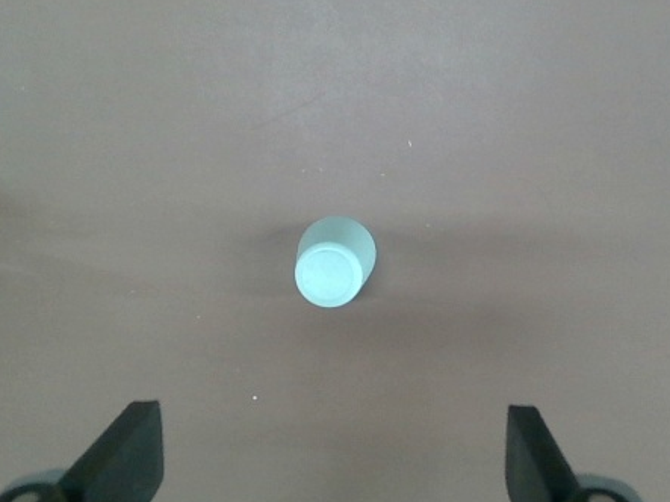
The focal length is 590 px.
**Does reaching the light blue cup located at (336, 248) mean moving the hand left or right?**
Left, that's it.

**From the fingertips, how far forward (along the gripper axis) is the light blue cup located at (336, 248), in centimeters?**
That'd be 32.2cm.

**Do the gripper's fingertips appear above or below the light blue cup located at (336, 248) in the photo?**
In the photo, the gripper's fingertips are below the light blue cup located at (336, 248).

